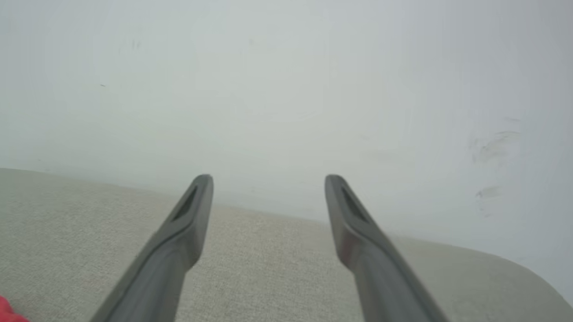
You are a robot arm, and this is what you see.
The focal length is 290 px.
Q: How far would I have to move to get from pixel column 67, row 22 to pixel column 29, row 204 in a straight line, in metres? Number only.
A: 0.459
Q: In this picture, how far from the camera is pixel column 29, row 204, in metres? Number only.
A: 0.417
Q: So how far away from us is pixel column 67, row 22 in this picture, in metres? Number only.
A: 0.620
Q: Camera distance of pixel column 90, row 243, in metres? Number only.
A: 0.340
